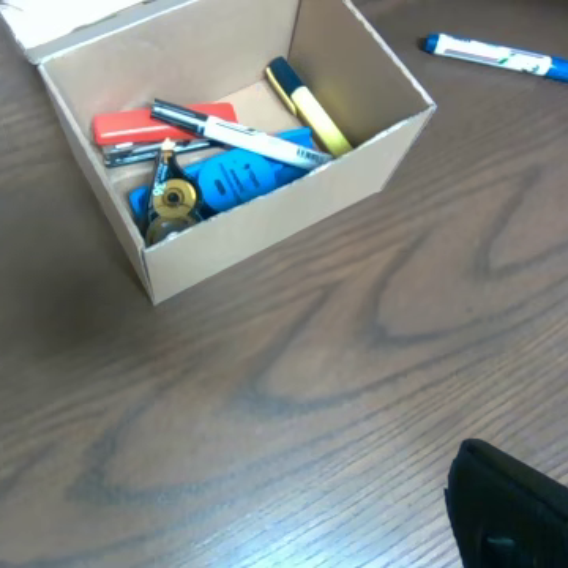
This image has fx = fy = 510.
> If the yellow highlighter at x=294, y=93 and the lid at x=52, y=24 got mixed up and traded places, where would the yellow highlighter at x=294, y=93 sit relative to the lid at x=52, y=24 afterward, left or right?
Left.
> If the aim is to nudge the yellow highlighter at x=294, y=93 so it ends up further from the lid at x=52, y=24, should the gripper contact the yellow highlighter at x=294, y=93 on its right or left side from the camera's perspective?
Left.
